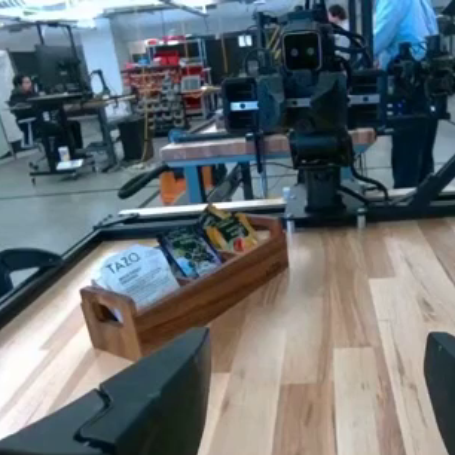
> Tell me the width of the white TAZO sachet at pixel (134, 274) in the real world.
Something like 6.2cm.
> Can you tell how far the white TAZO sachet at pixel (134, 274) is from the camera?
I'd estimate 45.6cm.
